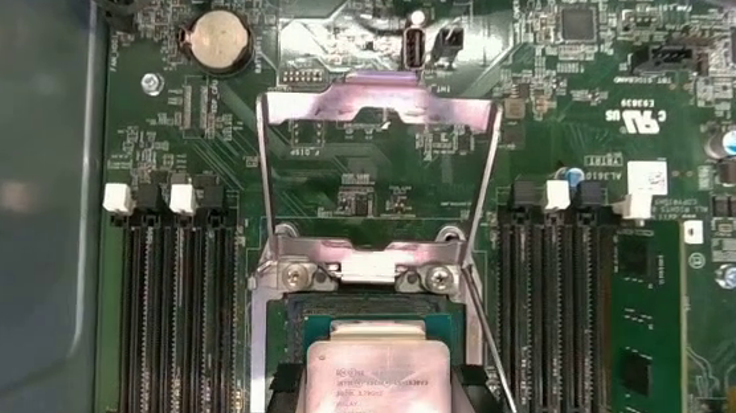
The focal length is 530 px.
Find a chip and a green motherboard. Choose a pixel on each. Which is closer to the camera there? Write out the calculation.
Chip: pixel (577, 19), depth ≈ 18.0 cm
Green motherboard: pixel (633, 317), depth ≈ 15.5 cm
Depths: 15.5 < 18.0
Answer: green motherboard
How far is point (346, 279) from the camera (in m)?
0.169
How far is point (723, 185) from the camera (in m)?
0.175
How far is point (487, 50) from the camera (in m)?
0.180
